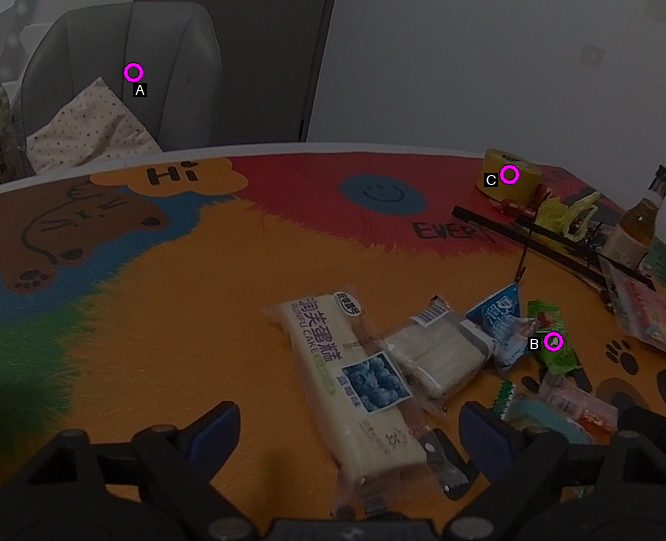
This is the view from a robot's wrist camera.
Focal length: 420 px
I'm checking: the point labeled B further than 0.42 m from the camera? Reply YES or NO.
NO
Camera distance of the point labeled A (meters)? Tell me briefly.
Along the camera's viewing axis, the point labeled A is 0.810 m out.
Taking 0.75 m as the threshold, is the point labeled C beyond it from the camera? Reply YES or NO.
NO
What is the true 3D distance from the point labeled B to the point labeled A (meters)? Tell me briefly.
Between the point labeled B and the point labeled A, the distance is 0.978 m.
